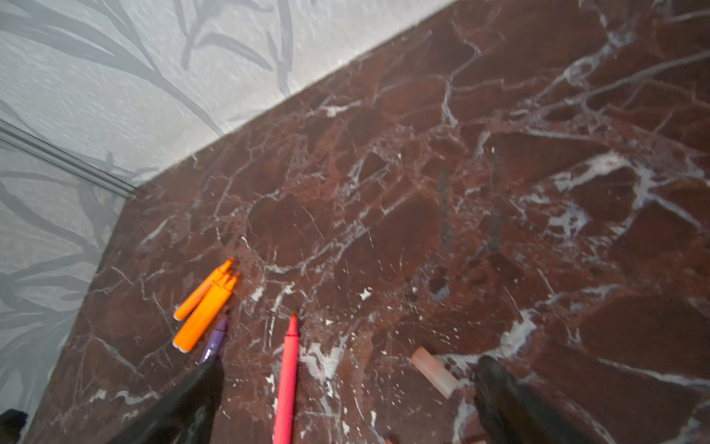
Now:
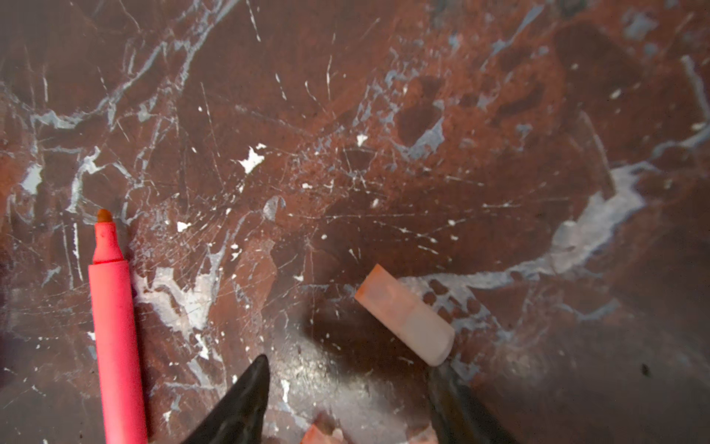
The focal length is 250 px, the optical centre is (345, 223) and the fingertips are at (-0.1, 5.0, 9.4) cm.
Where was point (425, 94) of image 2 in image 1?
[441, 274]
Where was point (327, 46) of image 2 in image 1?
[400, 251]
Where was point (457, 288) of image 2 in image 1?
[460, 362]
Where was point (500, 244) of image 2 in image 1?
[478, 341]
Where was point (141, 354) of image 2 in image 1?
[294, 392]
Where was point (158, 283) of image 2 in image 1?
[311, 351]
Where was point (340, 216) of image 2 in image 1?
[405, 323]
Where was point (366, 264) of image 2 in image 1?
[416, 347]
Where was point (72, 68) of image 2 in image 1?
[289, 248]
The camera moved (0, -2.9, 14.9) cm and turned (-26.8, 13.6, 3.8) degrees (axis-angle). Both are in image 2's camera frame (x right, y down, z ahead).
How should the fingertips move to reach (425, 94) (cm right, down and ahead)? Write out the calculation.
Same point in image 1: (441, 274)
Lens distortion: small, but non-square pixels can throw off triangulation
Depth by eye ≈ 9.5 cm
Right of the camera ≈ 3.1 cm
Down from the camera ≈ -4.6 cm
Offset = (right, down, depth) − fingertips = (3.1, -4.6, 9.5) − (-0.1, 5.0, 9.4) = (3.2, -9.6, 0.1) cm
Would closing now pinch that exact spot? no
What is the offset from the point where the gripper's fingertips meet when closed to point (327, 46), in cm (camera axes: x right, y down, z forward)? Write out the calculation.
Same point in image 1: (400, 251)
Lens distortion: small, but non-square pixels can throw off triangulation
Depth by eye ≈ 10.4 cm
Right of the camera ≈ -0.7 cm
Down from the camera ≈ -6.9 cm
Offset = (right, down, depth) − fingertips = (-0.7, -6.9, 10.4) − (-0.1, 5.0, 9.4) = (-0.6, -11.9, 1.0) cm
Would closing now pinch that exact spot? no
